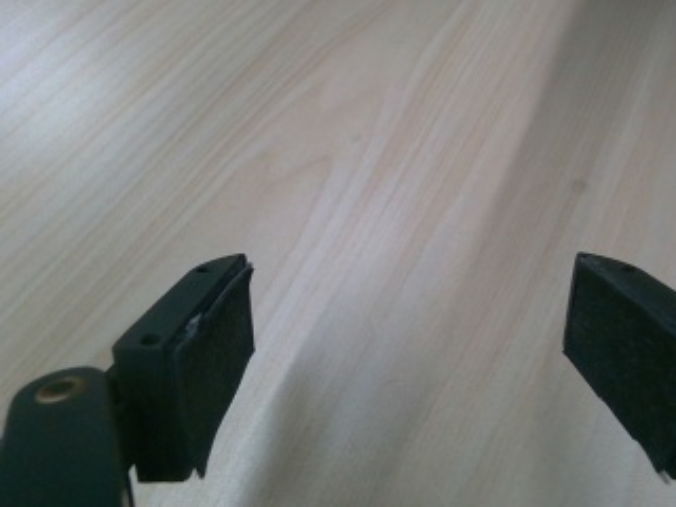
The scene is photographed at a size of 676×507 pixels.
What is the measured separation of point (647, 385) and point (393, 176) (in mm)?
116

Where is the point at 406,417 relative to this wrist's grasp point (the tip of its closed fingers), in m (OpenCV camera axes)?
(0.004, 0.041, 0.021)

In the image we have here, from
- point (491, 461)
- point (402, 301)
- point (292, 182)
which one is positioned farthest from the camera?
point (292, 182)

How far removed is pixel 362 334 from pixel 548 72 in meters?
0.14

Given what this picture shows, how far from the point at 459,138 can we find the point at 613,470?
0.398ft

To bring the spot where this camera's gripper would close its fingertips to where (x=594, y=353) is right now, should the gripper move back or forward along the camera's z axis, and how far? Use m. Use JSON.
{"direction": "back", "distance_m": 0.031}

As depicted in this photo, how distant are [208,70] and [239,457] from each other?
15.0cm

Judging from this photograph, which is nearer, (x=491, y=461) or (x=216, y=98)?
(x=491, y=461)

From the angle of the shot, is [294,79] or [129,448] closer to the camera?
[129,448]

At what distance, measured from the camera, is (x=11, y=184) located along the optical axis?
0.566 ft

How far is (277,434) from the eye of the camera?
133mm

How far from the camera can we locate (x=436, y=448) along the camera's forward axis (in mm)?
130

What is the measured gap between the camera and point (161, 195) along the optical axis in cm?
16.8

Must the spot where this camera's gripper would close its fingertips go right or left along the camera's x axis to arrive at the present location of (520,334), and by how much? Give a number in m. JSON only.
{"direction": "right", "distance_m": 0.041}

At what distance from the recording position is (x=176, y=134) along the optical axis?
0.18 m

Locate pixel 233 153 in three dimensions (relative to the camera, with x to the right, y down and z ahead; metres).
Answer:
(-0.039, -0.038, 0.175)

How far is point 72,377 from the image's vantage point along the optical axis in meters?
0.07

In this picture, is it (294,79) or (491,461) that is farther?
(294,79)

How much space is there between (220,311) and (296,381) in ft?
0.21

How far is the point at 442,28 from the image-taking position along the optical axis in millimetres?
201

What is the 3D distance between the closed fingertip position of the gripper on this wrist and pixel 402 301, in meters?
0.04

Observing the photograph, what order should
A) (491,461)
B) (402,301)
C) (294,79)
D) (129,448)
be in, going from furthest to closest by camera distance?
(294,79) > (402,301) > (491,461) > (129,448)

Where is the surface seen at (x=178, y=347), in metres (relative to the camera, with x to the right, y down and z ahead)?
(-0.023, 0.014, 0.069)

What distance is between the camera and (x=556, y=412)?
0.432 ft

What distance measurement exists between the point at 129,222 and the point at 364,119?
0.309ft

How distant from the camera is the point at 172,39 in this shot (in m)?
0.20

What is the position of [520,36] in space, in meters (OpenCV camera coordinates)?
(0.081, -0.096, 0.198)
